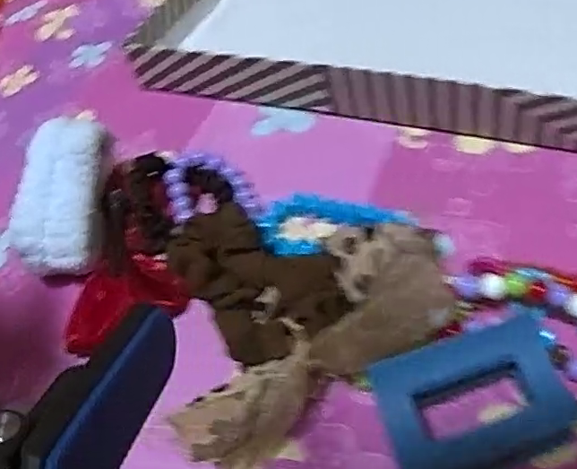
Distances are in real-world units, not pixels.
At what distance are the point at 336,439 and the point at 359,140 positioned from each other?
162 millimetres

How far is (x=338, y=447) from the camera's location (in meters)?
0.194

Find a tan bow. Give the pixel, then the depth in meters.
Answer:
(366,303), 0.182 meters

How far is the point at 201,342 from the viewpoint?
236 mm

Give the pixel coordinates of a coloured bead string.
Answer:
[555, 303]

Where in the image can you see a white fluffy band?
(57,200)

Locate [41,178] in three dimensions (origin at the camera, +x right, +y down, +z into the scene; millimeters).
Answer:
(-127, -24, 259)

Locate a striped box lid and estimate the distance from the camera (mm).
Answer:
[411, 92], 262 mm

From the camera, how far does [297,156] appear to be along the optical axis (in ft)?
0.968

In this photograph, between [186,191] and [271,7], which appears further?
[271,7]

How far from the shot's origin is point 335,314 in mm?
194

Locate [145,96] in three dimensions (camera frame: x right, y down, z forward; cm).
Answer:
(-10.3, -9.3, 36.8)

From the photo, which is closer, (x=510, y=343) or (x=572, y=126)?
(x=510, y=343)

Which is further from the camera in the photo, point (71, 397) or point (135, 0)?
point (135, 0)

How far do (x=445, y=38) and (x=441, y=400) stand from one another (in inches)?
9.50

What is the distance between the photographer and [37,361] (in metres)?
0.248

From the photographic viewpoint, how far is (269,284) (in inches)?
8.76

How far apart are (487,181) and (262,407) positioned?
15.2 cm

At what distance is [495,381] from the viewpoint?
19.2 centimetres

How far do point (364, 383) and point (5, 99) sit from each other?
38.4cm

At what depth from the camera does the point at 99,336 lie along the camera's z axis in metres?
0.237
